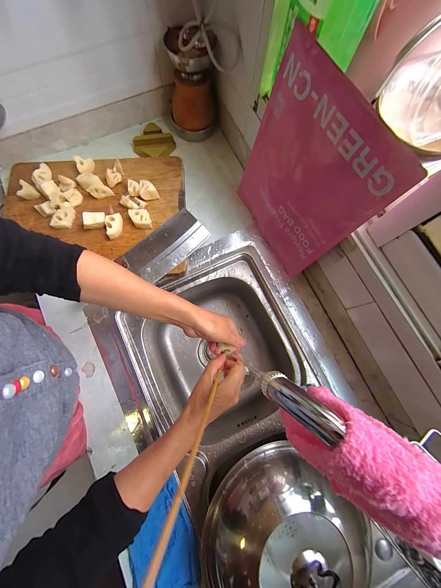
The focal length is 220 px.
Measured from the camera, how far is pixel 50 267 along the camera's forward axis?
261 mm

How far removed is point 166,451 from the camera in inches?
12.61

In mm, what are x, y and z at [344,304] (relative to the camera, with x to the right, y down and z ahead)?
(242, 21, 429)

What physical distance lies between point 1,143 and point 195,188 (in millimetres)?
447

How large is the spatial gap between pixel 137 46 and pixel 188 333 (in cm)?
62.1

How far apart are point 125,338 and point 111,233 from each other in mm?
234

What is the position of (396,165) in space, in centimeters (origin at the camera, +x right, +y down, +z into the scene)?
(20.9, -15.2, 26.1)

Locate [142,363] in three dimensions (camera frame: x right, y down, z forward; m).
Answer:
(-0.172, 0.154, 0.488)

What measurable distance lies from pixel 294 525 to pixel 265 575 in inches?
3.75

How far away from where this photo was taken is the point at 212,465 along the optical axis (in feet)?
1.473

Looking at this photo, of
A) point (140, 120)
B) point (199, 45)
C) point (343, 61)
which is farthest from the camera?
point (140, 120)

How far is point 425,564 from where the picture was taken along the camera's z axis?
255 mm

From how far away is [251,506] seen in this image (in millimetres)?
395

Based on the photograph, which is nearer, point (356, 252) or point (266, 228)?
point (356, 252)

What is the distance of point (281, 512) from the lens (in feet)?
1.159

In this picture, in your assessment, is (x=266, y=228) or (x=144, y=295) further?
(x=266, y=228)

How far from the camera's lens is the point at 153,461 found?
313 millimetres

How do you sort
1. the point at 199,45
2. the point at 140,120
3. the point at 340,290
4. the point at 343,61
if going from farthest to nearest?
the point at 140,120 > the point at 199,45 > the point at 340,290 > the point at 343,61

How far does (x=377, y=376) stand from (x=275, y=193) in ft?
1.357

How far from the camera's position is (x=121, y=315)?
1.656ft

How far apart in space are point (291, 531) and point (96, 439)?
17.11 inches

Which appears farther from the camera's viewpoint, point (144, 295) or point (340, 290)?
point (340, 290)

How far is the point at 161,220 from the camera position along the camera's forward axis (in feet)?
1.691
